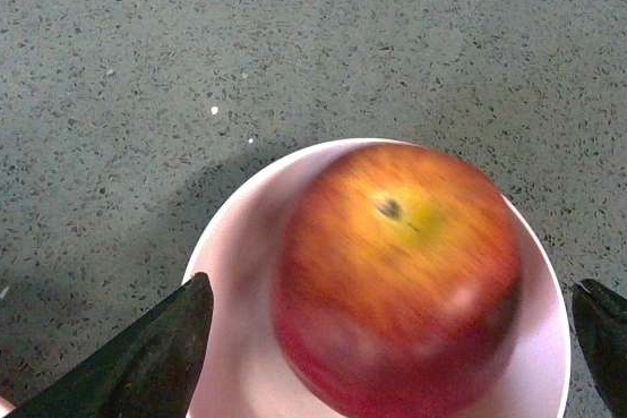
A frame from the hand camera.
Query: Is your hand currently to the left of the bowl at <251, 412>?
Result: no
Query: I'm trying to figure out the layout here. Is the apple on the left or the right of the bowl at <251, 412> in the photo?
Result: right
